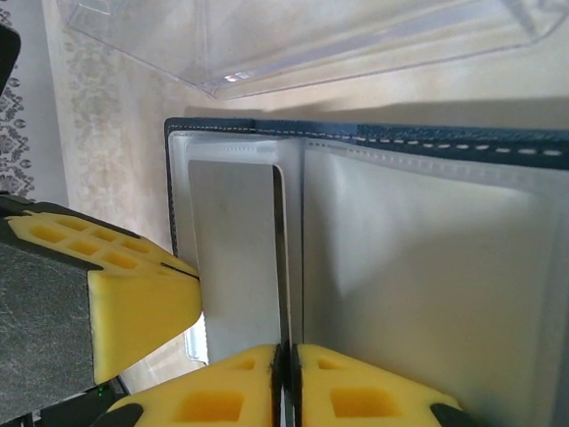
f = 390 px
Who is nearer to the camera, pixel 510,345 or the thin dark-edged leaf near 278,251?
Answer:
pixel 510,345
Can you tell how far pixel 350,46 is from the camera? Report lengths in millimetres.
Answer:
83
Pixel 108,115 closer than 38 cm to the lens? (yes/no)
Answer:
Yes.
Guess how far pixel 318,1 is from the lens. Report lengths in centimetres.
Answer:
8.8
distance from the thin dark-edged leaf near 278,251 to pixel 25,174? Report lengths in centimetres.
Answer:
62.3
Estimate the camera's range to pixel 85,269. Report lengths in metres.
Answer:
0.105
